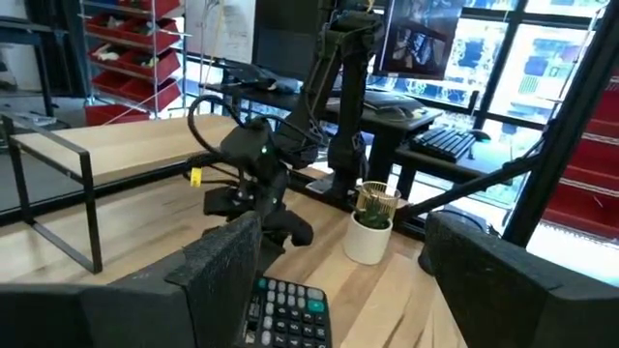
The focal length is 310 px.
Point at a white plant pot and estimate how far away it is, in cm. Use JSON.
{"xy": [366, 241], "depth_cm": 54.6}
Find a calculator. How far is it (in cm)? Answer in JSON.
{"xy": [286, 323], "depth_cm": 39.6}
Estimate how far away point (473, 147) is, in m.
1.199
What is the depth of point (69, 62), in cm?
346.2
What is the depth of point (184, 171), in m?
0.795
